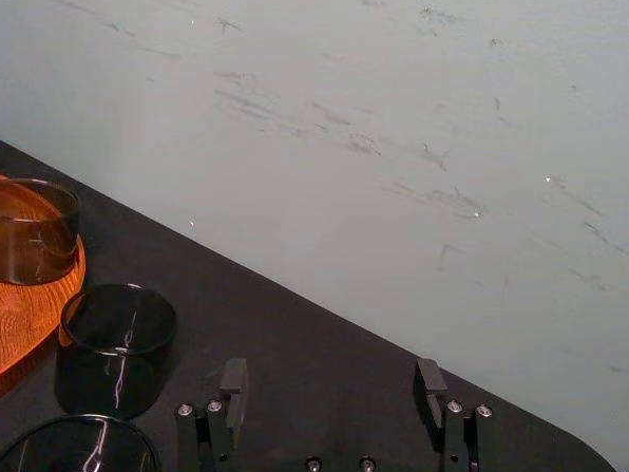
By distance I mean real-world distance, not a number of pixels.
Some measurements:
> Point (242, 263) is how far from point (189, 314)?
The distance is about 4.6 in.
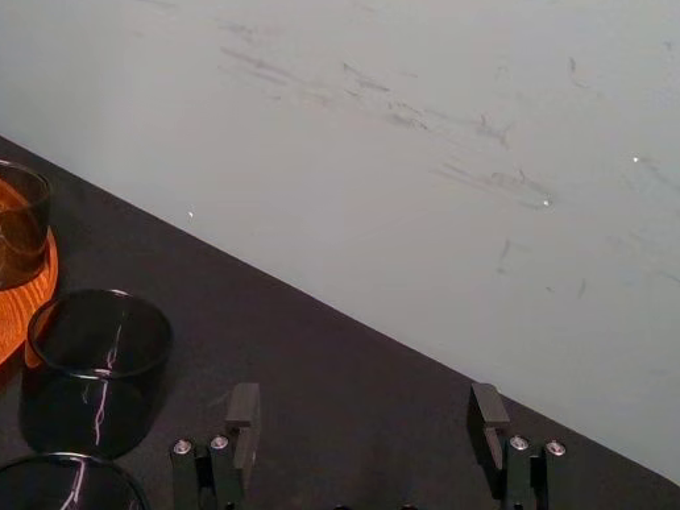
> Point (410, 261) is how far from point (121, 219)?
The distance is about 9.6 in.
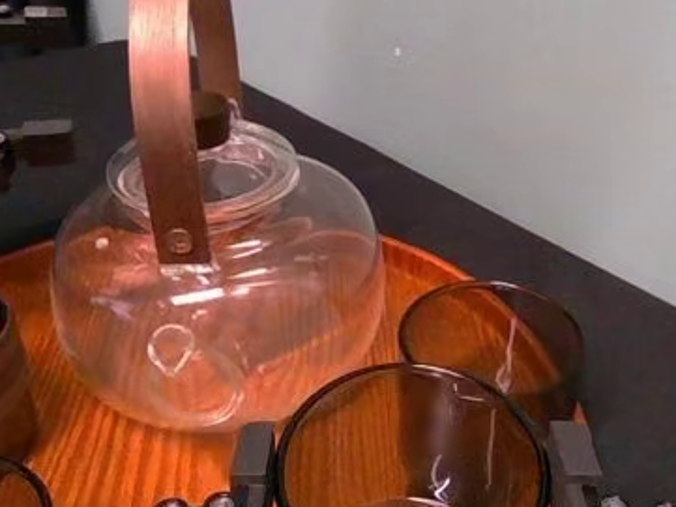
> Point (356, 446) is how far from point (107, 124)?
The distance is about 18.4 in.
